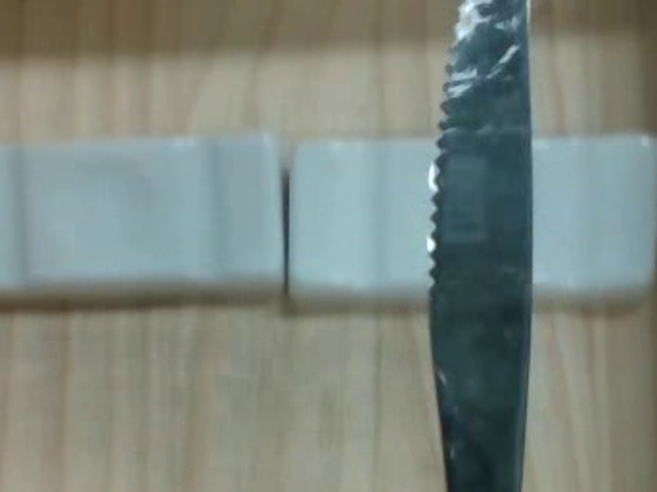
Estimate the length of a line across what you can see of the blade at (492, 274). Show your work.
Actual span: about 1.4 cm
Edges: (433, 274), (531, 274)
Span in pixels = 531 - 433 = 98 px
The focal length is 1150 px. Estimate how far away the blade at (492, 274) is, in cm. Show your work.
Depth = focal length * actual span / span in pixels = 1150 * 1.4 / 98 = 16.4 cm
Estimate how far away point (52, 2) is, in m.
0.390
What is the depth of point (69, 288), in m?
0.364
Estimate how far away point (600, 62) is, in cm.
37.2
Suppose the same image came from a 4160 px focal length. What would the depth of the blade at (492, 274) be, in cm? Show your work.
Depth = focal length * actual span / span in pixels = 4160 * 1.4 / 98 = 59.4 cm
